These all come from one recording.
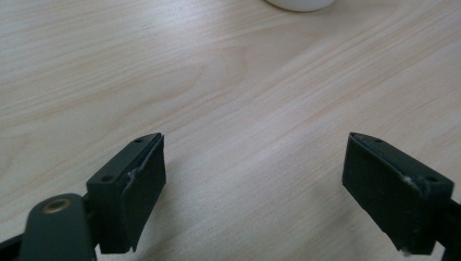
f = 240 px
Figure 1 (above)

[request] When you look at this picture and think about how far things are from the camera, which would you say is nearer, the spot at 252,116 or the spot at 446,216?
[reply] The spot at 446,216
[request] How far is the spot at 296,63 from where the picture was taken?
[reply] ~14.9 centimeters
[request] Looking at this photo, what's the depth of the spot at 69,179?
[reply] ~10.8 centimeters
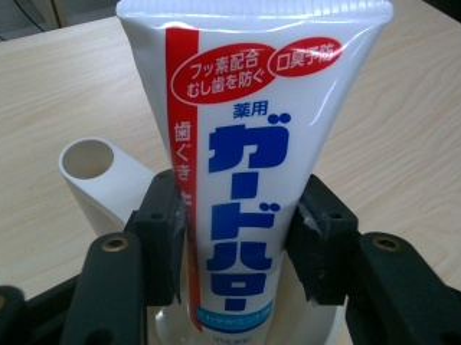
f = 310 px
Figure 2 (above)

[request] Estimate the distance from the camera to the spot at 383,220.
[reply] ~24.5 centimeters
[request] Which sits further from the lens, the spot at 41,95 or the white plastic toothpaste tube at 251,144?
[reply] The spot at 41,95
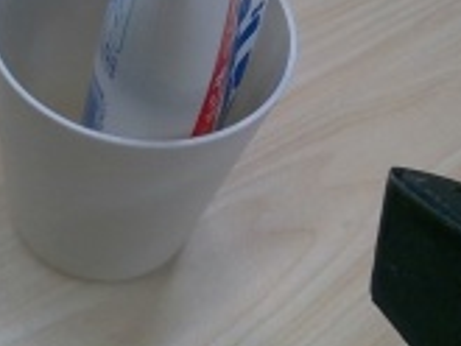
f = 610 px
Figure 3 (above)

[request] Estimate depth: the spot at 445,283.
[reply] ~8.9 centimeters
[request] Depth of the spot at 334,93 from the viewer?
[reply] ~28.2 centimeters
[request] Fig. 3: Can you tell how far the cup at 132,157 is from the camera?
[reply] ~13.0 centimeters
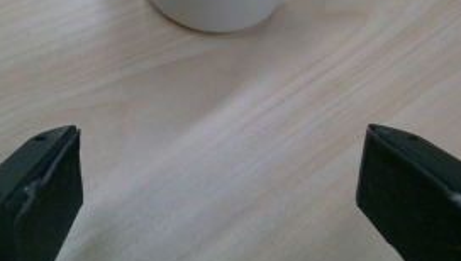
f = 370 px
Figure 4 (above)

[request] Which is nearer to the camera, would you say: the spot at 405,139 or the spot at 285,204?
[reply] The spot at 405,139
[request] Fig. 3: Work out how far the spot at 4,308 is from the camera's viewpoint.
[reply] ~19.4 centimeters
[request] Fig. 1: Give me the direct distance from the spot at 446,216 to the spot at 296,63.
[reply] ~11.1 centimeters
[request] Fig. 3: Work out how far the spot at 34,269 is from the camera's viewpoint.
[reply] ~20.4 centimeters
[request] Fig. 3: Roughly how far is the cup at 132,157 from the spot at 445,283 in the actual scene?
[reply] ~6.6 centimeters
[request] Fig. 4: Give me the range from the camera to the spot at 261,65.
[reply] ~17.1 centimeters
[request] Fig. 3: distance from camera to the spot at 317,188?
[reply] ~25.5 centimeters
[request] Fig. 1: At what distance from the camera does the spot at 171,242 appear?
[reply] ~9.9 centimeters
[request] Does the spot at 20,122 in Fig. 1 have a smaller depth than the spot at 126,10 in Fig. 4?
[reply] Yes
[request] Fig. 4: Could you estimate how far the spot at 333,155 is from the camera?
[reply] ~15.8 centimeters
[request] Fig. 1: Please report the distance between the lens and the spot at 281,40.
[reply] ~15.8 centimeters
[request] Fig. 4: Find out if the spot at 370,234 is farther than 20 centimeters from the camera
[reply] No
